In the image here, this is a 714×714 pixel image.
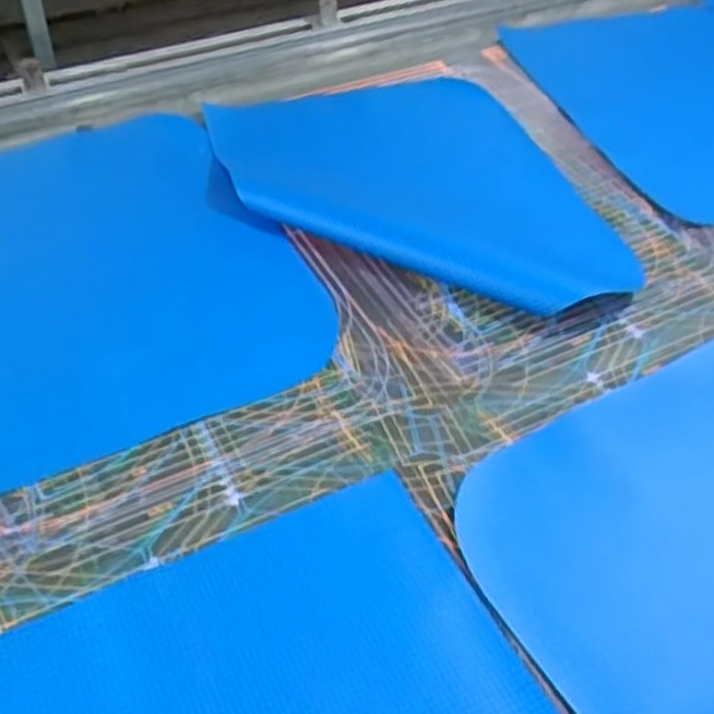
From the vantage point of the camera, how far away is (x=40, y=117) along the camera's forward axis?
919 millimetres

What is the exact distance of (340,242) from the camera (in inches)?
31.59

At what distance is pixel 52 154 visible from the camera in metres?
0.903

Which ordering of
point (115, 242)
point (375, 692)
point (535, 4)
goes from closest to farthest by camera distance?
point (375, 692), point (115, 242), point (535, 4)

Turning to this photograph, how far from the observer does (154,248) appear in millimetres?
798

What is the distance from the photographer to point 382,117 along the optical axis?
0.962m

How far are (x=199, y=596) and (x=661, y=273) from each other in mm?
519

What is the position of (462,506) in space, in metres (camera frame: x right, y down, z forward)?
(0.076, 0.108, 0.601)

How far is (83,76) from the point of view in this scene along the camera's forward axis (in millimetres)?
939

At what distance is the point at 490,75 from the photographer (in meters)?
1.026

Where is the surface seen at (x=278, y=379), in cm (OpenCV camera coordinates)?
(-6.5, 1.9, 68.5)

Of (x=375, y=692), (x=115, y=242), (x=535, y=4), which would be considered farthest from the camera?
(x=535, y=4)

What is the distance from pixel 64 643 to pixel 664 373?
1.669ft

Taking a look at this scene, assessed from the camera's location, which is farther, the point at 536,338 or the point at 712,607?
the point at 536,338

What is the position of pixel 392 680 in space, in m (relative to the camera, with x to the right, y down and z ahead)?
(0.022, 0.202, 0.520)

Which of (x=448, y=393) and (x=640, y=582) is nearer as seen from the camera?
(x=640, y=582)

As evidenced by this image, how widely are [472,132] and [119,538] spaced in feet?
1.976

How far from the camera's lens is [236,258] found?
2.582 feet

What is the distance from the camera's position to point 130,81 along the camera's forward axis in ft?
3.153

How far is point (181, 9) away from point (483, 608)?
227.3cm

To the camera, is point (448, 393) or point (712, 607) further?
point (448, 393)

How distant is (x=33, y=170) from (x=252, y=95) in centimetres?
27.6

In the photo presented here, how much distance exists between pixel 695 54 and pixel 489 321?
0.689 meters
